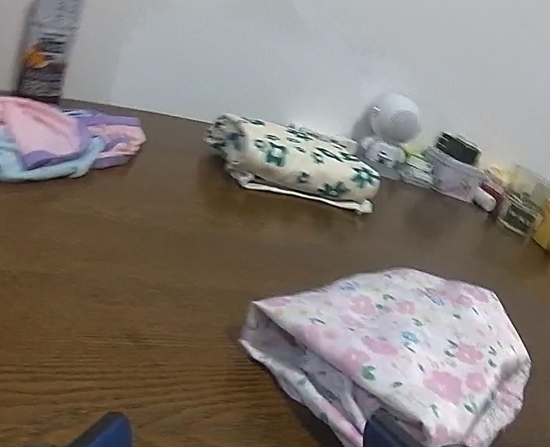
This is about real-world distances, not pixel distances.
[request] From the spot at pixel (519, 297), how far is the spot at pixel (124, 374)? Tell me briefly.
[reply] About 0.471 m, straight-line.
[request] From the spot at pixel (300, 265), how far is the spot at pixel (126, 230)? Tell me briefly.
[reply] About 0.143 m, straight-line.
[request] From the spot at pixel (250, 446), how far is the spot at pixel (25, 33)? Tell me briefly.
[reply] About 0.643 m, straight-line.
[request] Is the spot at pixel (300, 265) nearer the camera than the spot at pixel (519, 297), or is it the reverse? Tell me briefly.
[reply] The spot at pixel (300, 265) is nearer.
